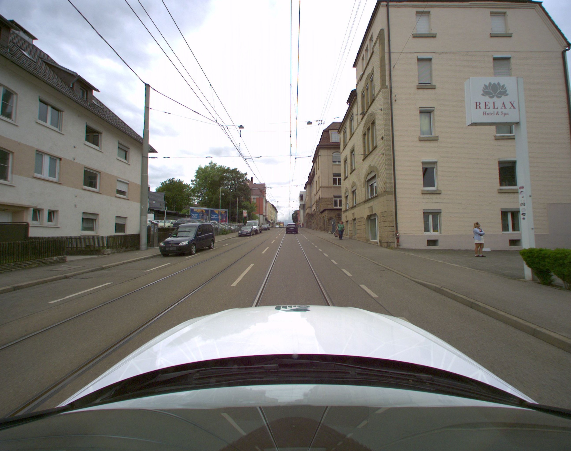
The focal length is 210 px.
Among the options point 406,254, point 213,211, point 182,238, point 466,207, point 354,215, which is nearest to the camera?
point 406,254

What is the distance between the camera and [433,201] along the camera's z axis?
12699mm

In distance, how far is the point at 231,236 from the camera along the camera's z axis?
26.9 m

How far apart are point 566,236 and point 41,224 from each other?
29.6 metres

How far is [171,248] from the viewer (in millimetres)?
10707

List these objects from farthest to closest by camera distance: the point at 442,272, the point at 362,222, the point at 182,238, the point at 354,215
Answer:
the point at 354,215
the point at 362,222
the point at 182,238
the point at 442,272

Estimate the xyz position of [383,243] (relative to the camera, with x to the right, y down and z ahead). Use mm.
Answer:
(5803, 1140, 13126)

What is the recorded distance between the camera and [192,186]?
6641 centimetres

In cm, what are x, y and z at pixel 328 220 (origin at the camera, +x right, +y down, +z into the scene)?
(596, -64, 3301)

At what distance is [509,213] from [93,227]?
26.6 m

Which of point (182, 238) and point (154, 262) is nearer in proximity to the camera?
point (154, 262)

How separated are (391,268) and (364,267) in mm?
880

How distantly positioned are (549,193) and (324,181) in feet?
91.9

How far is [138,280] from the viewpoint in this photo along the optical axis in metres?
6.14

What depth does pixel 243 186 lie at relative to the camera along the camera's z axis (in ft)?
169

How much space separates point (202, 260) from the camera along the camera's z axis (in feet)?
31.3

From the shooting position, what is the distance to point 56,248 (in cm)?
840

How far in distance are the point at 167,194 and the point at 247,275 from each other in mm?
66499

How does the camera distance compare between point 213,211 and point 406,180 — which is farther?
point 213,211

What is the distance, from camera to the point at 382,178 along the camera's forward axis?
1329 centimetres

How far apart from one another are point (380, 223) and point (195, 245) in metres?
11.5

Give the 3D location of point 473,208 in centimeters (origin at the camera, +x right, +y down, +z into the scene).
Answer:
(1090, -93, 1268)

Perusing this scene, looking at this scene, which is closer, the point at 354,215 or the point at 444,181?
the point at 444,181
